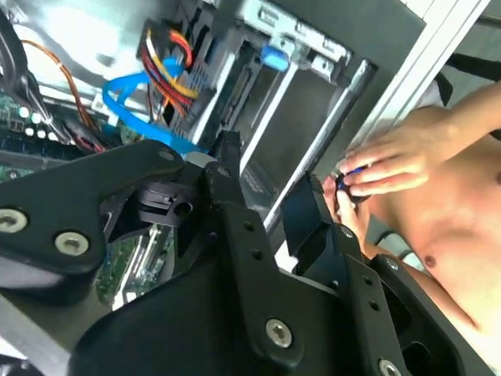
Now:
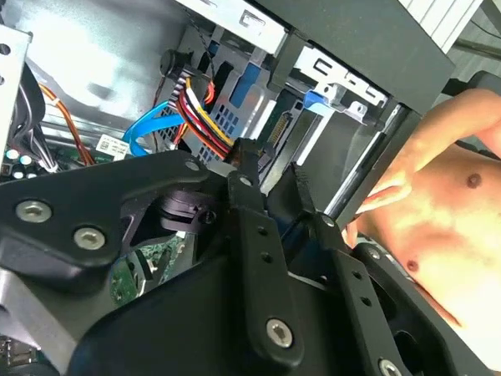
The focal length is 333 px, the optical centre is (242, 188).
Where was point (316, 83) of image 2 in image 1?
[268, 36]
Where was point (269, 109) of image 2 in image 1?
[229, 62]
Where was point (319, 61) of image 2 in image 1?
[262, 10]
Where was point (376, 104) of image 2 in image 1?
[337, 59]
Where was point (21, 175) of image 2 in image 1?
[32, 131]
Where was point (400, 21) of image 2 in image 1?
out of view
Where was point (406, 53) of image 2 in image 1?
[360, 6]
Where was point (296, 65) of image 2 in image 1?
[237, 15]
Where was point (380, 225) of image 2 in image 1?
[403, 213]
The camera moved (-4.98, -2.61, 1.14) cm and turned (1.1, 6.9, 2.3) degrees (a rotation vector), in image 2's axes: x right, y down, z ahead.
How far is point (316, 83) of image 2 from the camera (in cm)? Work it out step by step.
Same point in image 1: (268, 36)
Lens distortion: small
Corrected for the turn = (268, 36) rotated by (-1.1, -6.9, -2.3) degrees = (222, 44)
Parallax in x = 222 - 316 = -94 px
Pixels from centre = 222 - 242 = -20 px
Depth = (focal length * move right - pixels from centre * move ahead) / parallax = (333 * (-4.98) - (-20) * 1.14) / (-94) = (-1658.34 - (-22.8)) / (-94) = -1635.54 / (-94) = 17.4 cm
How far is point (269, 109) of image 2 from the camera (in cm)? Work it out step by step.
Same point in image 1: (229, 62)
Lens distortion: small
Corrected for the turn = (229, 62) rotated by (-1.1, -6.9, -2.3) degrees = (184, 69)
Parallax in x = 184 - 269 = -85 px
Pixels from centre = 184 - 242 = -58 px
Depth = (focal length * move right - pixels from centre * move ahead) / parallax = (333 * (-4.98) - (-58) * 1.14) / (-85) = (-1658.34 - (-66.12)) / (-85) = -1592.22 / (-85) = 18.7 cm
